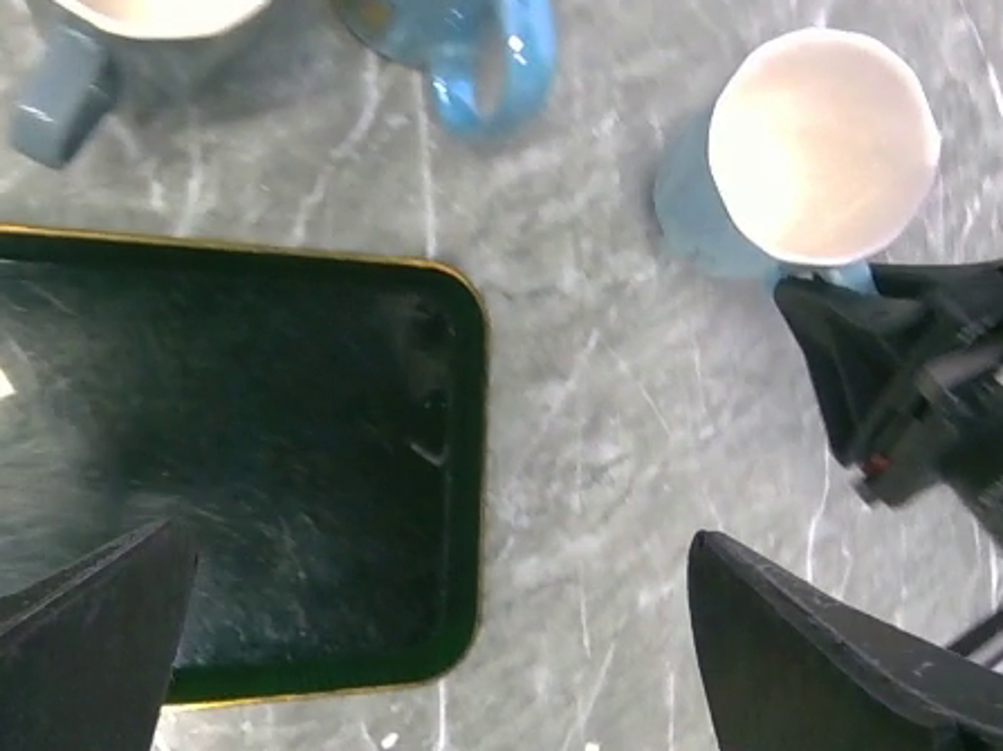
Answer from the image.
**Question:** Seen from the camera, in which direction would pushing the light blue mug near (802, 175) sideways never bring it nearer to the handle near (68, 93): right or left?
**Answer:** Right

**Question:** Which side of centre, right or left, is the only one the light blue mug is present in?
**Answer:** Right

**Question:** Which side edge, right or left, could the black tray near (279, 400) reach only after the longer sideways trip?
**Answer:** Right

